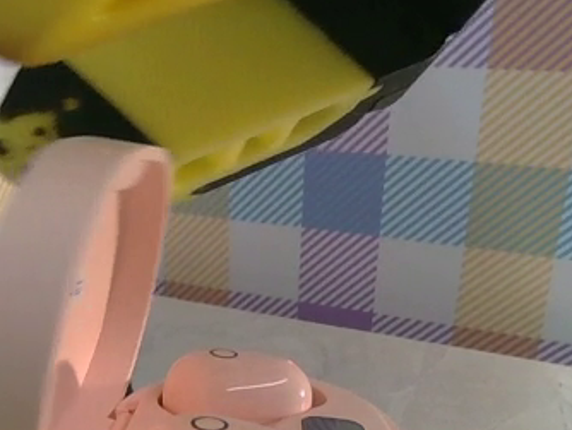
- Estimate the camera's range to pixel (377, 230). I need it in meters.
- That's 0.733m.
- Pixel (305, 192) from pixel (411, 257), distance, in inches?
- I get 5.3in.
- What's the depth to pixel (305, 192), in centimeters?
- Roughly 75.1cm from the viewpoint.
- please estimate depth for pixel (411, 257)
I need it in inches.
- The camera is 28.6in from pixel (411, 257).
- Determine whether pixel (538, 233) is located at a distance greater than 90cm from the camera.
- no
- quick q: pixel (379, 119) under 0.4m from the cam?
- no
